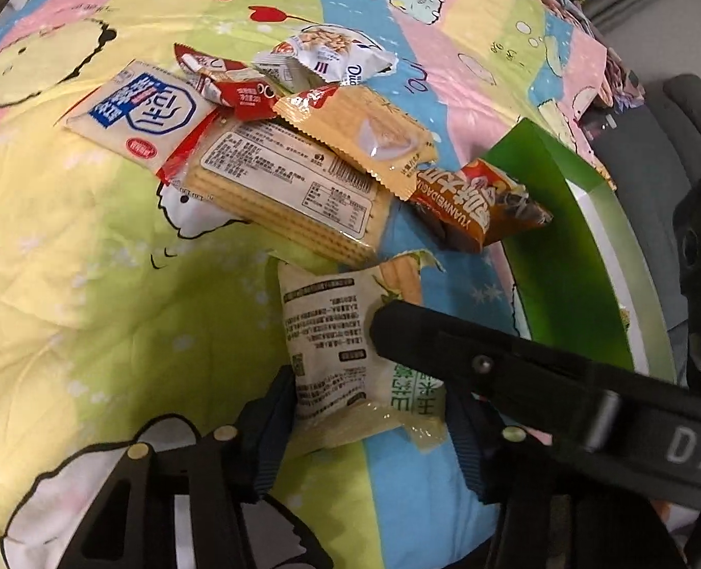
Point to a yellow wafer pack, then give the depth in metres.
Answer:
(357, 130), 0.142 metres

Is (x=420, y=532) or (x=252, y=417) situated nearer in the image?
(x=252, y=417)

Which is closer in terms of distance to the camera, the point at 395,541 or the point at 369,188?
the point at 395,541

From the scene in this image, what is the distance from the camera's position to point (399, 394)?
0.320 ft

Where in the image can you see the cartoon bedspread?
[92,278]

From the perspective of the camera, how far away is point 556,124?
0.533m

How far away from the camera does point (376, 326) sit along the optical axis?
3.70 inches

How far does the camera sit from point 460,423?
82 millimetres

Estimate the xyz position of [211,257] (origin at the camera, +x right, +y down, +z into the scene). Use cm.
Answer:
(-5.9, -1.2, 12.4)

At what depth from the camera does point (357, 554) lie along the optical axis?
9.7cm

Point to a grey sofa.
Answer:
(679, 130)

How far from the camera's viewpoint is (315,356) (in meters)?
0.103

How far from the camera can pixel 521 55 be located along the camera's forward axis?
0.443 metres

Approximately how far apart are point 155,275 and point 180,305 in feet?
0.057

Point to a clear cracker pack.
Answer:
[291,185]

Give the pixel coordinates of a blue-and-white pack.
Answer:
[138, 113]

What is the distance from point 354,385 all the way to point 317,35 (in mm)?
196

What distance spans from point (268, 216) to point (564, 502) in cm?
14.6

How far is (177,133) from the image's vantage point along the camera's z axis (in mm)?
128

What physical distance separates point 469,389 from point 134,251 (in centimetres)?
13.4

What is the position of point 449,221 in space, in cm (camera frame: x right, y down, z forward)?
(4.8, -3.2, 14.7)

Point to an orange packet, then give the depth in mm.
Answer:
(475, 200), 144 mm

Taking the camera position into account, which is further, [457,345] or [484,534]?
[484,534]
